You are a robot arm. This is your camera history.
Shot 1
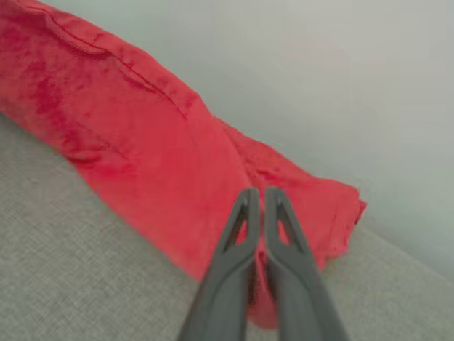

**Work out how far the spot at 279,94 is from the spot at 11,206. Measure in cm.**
Roughly 30.2 centimeters

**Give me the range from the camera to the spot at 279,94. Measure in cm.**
Roughly 42.9 centimeters

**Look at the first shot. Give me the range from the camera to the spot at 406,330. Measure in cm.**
Roughly 22.5 centimeters

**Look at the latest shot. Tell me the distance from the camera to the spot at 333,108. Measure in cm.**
Roughly 39.8 centimeters

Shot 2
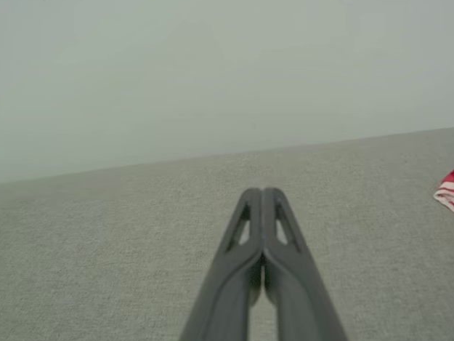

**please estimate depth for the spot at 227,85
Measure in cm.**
Roughly 66.0 centimeters

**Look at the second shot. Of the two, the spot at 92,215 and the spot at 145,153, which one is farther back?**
The spot at 145,153

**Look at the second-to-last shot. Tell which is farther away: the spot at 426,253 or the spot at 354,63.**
The spot at 426,253

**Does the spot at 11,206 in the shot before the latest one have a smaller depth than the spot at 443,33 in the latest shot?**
Yes

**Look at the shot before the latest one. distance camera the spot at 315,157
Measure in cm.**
Roughly 45.3 centimeters

